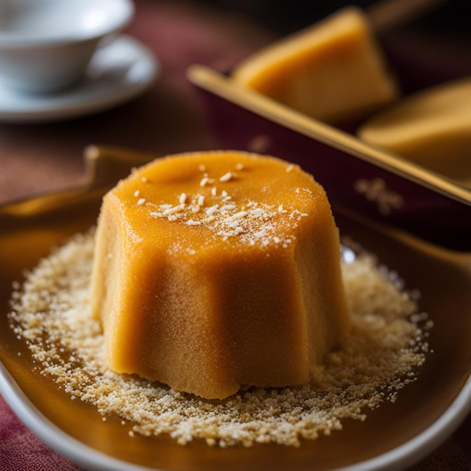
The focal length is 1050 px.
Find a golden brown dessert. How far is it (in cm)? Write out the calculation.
Pixel: (217, 273)
Edge pixels: (97, 251), (344, 296)
Size in pixels = √((344 − 97)² + (296 − 251)²) = 251 px
Actual size ≈ 6.1 cm
Distance from the camera = focal length × actual size / size in pixels = 1050 × 6.1 / 251 = 25.5 cm
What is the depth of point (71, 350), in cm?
26.4
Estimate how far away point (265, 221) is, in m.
0.258
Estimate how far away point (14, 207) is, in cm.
30.4
